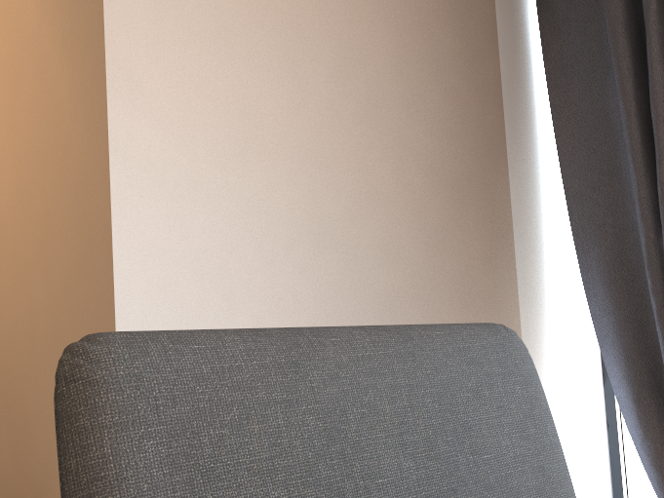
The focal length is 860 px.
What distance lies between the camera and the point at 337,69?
2.25m

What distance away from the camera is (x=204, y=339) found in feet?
1.68

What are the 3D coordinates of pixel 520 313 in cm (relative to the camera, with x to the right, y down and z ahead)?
(59, 20, 264)

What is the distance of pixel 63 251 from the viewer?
1.95 meters

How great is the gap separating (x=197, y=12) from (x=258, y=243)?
519 millimetres

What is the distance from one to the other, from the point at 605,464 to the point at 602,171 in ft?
3.36

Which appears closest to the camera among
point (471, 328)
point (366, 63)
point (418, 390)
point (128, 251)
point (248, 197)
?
point (418, 390)

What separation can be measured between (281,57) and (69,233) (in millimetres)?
634

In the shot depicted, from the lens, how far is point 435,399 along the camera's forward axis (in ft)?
1.90

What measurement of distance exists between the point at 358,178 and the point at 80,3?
0.74 meters

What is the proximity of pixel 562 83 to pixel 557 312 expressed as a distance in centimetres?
80

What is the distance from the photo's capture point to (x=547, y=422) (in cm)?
64

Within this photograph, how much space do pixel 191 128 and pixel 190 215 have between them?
7.5 inches

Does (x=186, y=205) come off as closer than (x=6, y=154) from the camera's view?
Yes

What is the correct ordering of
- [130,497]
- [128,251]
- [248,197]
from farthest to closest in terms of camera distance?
[248,197] → [128,251] → [130,497]

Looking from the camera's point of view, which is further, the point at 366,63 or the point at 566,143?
the point at 566,143

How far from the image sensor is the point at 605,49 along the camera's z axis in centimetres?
284

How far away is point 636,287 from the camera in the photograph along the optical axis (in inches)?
107

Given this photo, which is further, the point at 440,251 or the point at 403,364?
the point at 440,251

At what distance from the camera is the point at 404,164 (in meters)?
2.37

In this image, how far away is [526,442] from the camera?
0.62m

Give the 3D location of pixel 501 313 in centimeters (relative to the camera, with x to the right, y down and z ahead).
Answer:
(51, 20, 257)

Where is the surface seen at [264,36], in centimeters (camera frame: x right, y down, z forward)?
(-15, -50, 210)
